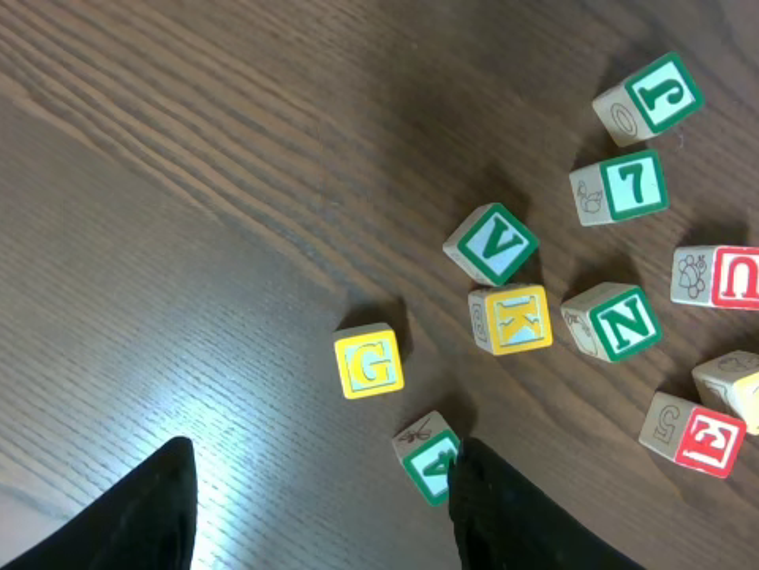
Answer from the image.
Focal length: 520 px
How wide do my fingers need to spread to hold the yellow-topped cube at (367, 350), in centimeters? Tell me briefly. The true width of the yellow-topped cube at (367, 350) is 3.0 centimeters.
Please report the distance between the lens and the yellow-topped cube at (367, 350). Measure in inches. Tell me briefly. The distance from the camera to the yellow-topped cube at (367, 350) is 9.9 inches.
